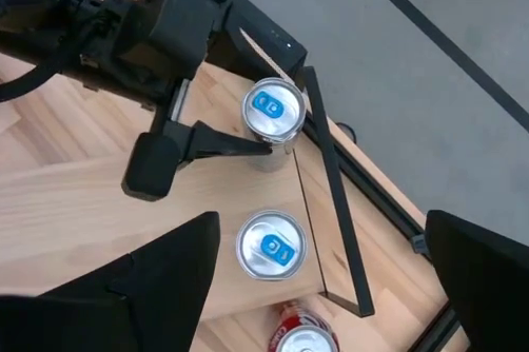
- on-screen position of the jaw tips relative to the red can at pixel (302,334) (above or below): Above
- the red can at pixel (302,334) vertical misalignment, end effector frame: Down 18.1 cm
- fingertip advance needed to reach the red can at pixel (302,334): 12.4 cm
